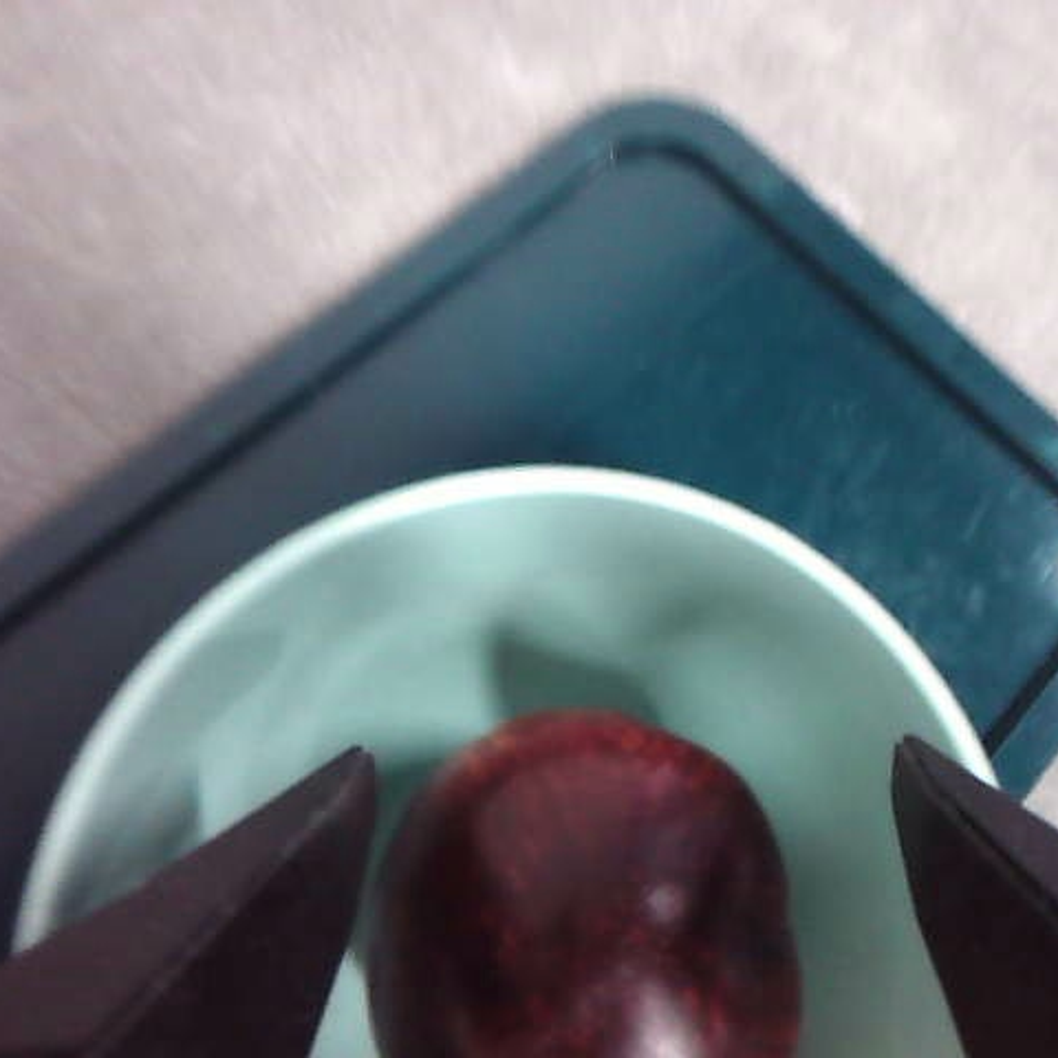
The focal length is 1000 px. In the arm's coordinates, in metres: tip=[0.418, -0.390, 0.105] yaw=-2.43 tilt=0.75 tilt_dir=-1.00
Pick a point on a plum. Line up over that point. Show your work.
Plum: at (589, 893)
Spot straight below the gripper: (641, 776)
Gap right in the picture ≈ -0.007 m
Gap up in the picture ≈ -0.014 m
Picture right, in the arm's axes = (cos(yaw), sin(yaw)) = (cos(-2.43), sin(-2.43)) = (-0.757, -0.653)
Picture up, in the arm's axes = (-sin(yaw), cos(yaw)) = (0.653, -0.757)
Move = gap right × picture right + gap up × picture up = -0.007 × (-0.757, -0.653) + (-0.014) × (0.653, -0.757) = (-0.004, 0.015) m
New position = tip + move = (0.418, -0.390) + (-0.004, 0.015) = (0.414, -0.375) m
Length of the move = √((-0.004)² + 0.015²) = 0.016 m
Lined up before moving (within 0.02 m)? 0.016 < 0.02, so yes
